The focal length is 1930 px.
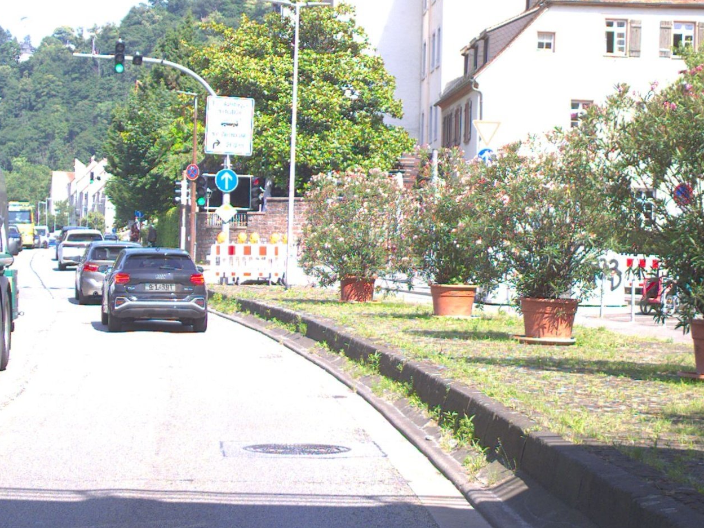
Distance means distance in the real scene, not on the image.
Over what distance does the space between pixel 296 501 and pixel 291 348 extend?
17.5m

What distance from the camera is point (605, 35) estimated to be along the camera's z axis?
232 feet

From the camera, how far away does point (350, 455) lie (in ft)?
49.3

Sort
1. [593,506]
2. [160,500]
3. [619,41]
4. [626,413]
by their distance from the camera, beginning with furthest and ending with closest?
1. [619,41]
2. [626,413]
3. [160,500]
4. [593,506]

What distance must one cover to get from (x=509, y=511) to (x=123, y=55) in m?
40.1

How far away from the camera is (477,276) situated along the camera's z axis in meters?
31.5

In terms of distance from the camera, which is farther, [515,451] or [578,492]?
[515,451]

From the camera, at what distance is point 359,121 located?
7277cm

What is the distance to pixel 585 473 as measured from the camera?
35.2 ft

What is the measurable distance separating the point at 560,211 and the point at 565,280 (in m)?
0.91

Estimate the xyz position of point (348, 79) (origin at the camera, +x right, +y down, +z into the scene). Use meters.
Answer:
(-0.13, -7.10, 74.95)

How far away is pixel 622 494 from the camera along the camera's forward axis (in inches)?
383

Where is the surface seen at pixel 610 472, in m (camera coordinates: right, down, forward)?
(1.37, 1.10, 10.26)

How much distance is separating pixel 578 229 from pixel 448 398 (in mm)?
8143

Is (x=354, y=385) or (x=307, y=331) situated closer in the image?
(x=354, y=385)

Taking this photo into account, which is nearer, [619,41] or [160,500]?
[160,500]

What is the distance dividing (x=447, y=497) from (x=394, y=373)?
9.81 meters

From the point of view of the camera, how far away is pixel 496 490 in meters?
12.5

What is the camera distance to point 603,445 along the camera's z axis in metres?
11.6

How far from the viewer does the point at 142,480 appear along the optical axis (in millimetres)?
13242

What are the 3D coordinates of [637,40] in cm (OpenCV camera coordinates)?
(1044, -811, 7108)

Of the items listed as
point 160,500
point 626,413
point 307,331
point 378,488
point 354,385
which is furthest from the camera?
point 307,331

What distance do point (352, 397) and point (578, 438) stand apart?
332 inches
